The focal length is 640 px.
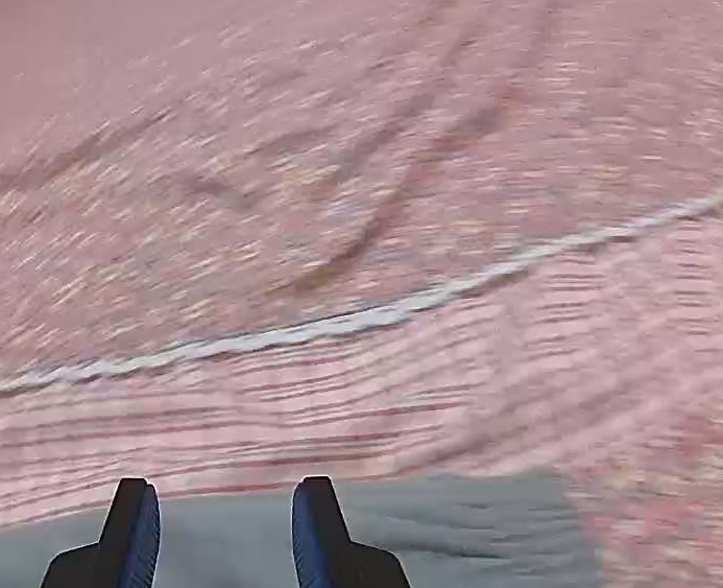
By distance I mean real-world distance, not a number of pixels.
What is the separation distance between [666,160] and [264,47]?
0.277m

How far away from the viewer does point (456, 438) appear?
0.197m

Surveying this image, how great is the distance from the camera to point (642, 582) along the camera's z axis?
156 millimetres

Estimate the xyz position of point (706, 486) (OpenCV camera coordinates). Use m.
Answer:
(0.109, 0.055, 0.170)

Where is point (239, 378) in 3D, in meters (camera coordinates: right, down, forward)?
(-0.043, 0.030, 0.221)

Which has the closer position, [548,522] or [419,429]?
[548,522]

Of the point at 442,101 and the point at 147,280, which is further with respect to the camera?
the point at 442,101

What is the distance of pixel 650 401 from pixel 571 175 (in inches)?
4.73

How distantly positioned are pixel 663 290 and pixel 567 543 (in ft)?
0.373

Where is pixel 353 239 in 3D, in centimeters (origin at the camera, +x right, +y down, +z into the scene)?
(-0.3, -2.2, 26.6)

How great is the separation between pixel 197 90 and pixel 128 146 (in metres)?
0.066

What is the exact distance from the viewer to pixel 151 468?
0.641 ft

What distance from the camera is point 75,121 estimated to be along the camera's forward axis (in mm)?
385

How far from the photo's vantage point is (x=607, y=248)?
0.242 meters

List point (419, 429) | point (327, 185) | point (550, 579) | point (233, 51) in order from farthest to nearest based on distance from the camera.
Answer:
point (233, 51), point (327, 185), point (419, 429), point (550, 579)

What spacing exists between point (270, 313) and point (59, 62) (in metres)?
0.423

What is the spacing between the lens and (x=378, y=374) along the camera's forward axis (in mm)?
219

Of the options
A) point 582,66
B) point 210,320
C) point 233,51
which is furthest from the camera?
point 233,51

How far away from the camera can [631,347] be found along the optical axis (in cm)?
20.8

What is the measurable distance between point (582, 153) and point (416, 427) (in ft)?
0.542

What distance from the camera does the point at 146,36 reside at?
507mm

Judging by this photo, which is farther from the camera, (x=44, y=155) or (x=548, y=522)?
(x=44, y=155)

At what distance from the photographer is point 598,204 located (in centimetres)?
26.2
